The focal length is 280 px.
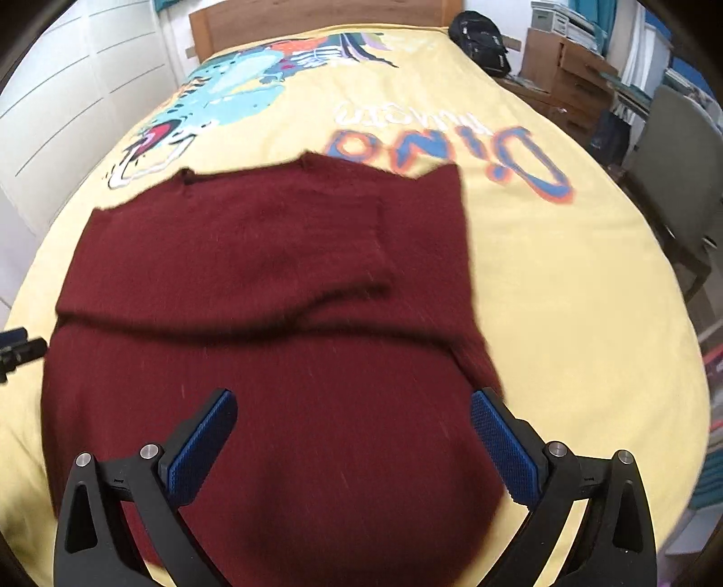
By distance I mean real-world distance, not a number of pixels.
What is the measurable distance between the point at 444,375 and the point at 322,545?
13.5 cm

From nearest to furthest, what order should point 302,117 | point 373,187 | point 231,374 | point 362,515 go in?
point 362,515, point 231,374, point 373,187, point 302,117

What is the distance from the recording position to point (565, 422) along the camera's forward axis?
0.153m

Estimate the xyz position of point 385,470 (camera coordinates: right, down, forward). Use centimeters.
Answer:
(1.7, 9.5, 14.5)

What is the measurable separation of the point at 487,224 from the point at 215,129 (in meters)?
0.520

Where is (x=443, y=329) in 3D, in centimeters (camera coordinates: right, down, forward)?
(5.9, 1.4, 18.3)

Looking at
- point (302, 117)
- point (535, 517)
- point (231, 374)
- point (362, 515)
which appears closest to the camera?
point (535, 517)

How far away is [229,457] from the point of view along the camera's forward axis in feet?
0.497

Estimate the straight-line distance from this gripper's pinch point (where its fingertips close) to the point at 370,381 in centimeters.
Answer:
4.6

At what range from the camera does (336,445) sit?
0.508 feet

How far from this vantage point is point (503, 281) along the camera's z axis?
0.213 meters

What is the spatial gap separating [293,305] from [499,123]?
513 millimetres

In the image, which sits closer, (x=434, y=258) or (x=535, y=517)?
(x=535, y=517)

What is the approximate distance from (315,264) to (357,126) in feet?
0.929

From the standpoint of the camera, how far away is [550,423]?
0.509 ft

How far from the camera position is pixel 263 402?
0.559ft

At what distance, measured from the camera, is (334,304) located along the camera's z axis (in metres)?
0.197

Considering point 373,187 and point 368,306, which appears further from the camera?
point 373,187

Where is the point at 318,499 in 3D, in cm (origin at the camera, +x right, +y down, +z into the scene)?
(-2.3, 11.3, 13.9)

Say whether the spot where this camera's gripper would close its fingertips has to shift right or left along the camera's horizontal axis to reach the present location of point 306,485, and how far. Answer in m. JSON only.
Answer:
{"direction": "left", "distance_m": 0.031}

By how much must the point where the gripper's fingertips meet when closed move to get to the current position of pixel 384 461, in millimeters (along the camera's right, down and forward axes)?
(16, 53, 19)

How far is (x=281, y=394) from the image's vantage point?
173 mm

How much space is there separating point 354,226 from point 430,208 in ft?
0.230

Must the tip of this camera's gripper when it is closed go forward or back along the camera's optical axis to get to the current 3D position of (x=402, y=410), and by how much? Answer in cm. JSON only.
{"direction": "forward", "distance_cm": 3.4}

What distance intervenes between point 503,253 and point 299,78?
2.541 ft

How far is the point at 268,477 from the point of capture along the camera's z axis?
0.146 metres

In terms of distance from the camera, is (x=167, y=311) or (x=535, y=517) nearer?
(x=535, y=517)
